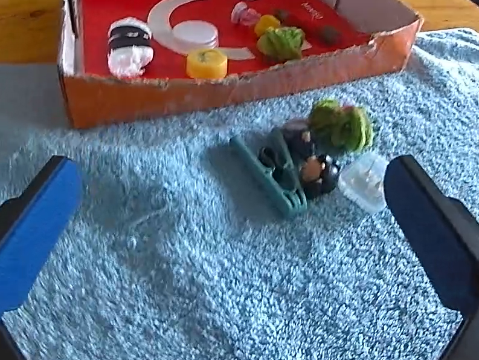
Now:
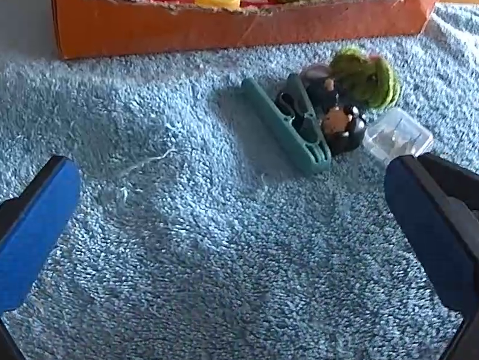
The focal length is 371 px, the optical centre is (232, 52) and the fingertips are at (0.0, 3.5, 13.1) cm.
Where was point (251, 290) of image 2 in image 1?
[238, 315]
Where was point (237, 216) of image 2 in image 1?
[226, 256]
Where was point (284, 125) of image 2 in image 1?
[266, 177]
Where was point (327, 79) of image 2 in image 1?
[304, 131]
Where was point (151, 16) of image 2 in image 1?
[147, 92]
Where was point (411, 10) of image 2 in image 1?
[388, 53]
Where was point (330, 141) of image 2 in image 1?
[306, 188]
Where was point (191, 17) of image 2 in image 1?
[181, 89]
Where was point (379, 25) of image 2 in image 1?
[360, 68]
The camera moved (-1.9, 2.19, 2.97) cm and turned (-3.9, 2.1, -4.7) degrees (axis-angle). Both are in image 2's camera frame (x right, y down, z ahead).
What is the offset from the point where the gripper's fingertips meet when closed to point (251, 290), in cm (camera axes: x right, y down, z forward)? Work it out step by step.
Same point in image 1: (238, 315)
Lens distortion: too large to triangulate
Depth by eye ≈ 11.9 cm
Right of the camera ≈ 0.7 cm
Down from the camera ≈ 8.9 cm
Offset = (right, down, depth) − fingertips = (0.7, 8.9, 11.9) − (0.0, 3.5, 13.1) = (0.7, 5.4, -1.2) cm
Is that point where the fingertips would close? no
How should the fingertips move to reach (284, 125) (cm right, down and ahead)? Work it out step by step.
Same point in image 1: (266, 177)
Lens distortion: small
With the camera's turn undone = (266, 177) rotated by (3.9, -2.1, 4.7) degrees = (243, 151)
Parallax in x = 243 − 284 = -41 px
Pixels from centre = 243 − 232 = 11 px
Depth = (focal length × move right − pixels from centre × move ahead) / parallax = (371 × (-1.9) − 11 × 2.97) / (-41) = (-704.9 − 32.67) / (-41) = -737.57 / (-41) = 18.0 cm
Right of the camera = (x − centre x) × depth / focal length = (284 − 232) × 18.0 / 371 = 2.5 cm
Down from the camera = (y − centre y) × depth / focal length = (125 − 52) × 18.0 / 371 = 3.5 cm
Offset = (right, down, depth) − fingertips = (2.5, 3.5, 18.0) − (0.0, 3.5, 13.1) = (2.5, 0.0, 4.9) cm
Is that point where the fingertips would close? no
